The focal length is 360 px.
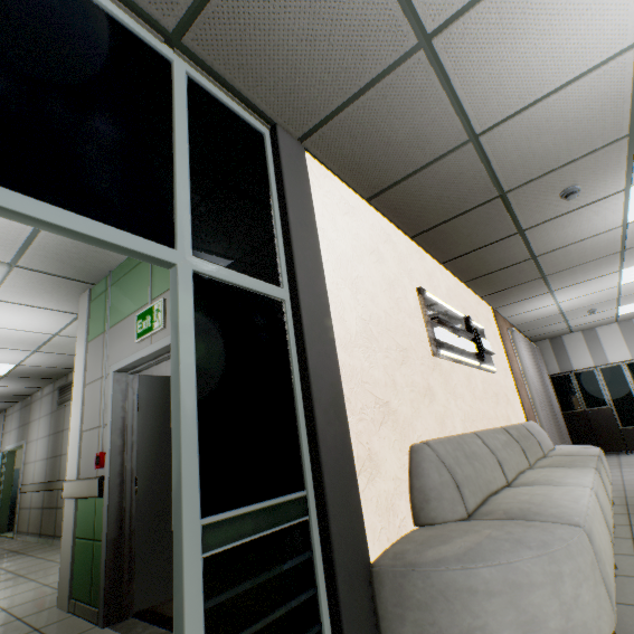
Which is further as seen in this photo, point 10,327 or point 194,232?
point 10,327

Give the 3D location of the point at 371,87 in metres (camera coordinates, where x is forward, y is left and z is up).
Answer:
(2.38, -0.35, 1.47)

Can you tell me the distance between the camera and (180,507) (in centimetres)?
122

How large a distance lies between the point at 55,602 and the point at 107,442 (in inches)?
73.4

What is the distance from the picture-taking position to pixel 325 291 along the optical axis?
231 centimetres

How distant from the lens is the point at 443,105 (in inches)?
102

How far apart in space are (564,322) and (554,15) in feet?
28.8

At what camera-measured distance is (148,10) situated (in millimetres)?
1782

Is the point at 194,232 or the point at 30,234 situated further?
the point at 30,234

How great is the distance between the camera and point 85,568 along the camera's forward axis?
3101 mm

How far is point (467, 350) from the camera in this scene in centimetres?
457

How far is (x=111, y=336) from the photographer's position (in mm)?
3646

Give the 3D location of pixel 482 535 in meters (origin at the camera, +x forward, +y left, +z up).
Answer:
(1.81, -0.83, -1.11)

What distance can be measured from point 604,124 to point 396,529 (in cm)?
345

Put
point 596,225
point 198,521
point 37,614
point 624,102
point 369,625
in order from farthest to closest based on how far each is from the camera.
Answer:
point 596,225, point 37,614, point 624,102, point 369,625, point 198,521

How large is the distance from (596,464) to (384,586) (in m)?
3.68

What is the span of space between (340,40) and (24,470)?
1084 cm

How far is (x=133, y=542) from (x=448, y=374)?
3.45 metres

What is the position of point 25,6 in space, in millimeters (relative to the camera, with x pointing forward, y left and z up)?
(1389, 1139, 1209)

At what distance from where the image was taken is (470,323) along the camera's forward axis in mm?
4827

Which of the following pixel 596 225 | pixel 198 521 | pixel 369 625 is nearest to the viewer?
pixel 198 521

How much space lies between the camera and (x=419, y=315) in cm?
371

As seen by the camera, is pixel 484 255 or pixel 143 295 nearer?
pixel 143 295
